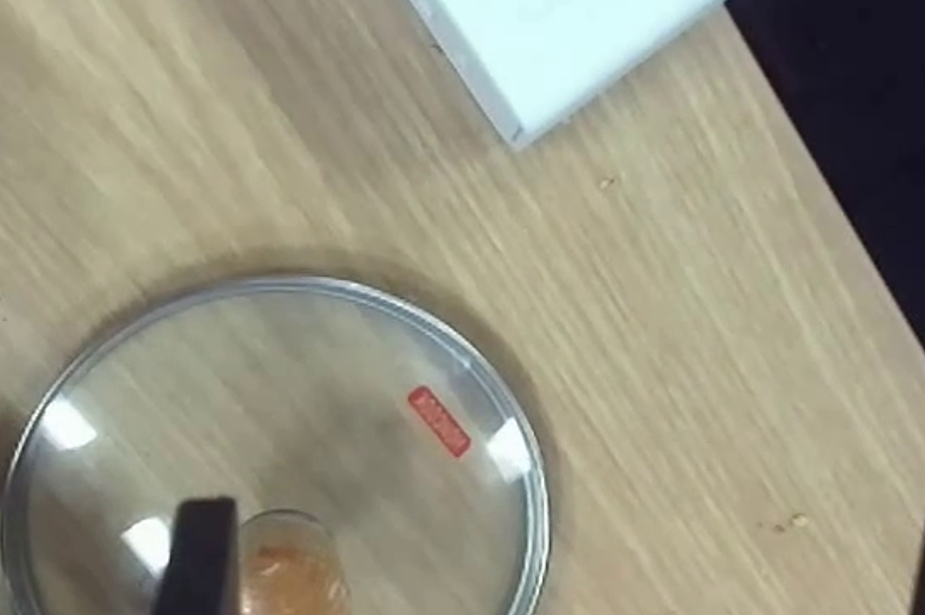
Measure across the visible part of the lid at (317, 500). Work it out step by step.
True size ≈ 16.9 cm
Edges: (33, 416), (543, 568)
Apparent size = √((543 − 33)² + (568 − 416)²) = 532 px
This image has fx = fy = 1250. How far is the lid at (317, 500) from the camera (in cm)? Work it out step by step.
Depth = focal length × true size / apparent size = 1250 × 16.9 / 532 = 39.7 cm
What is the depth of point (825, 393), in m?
0.404
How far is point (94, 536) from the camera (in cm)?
39.0
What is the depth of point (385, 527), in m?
0.400
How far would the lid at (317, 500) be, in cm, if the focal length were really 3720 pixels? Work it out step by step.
Depth = focal length × true size / apparent size = 3720 × 16.9 / 532 = 118.2 cm
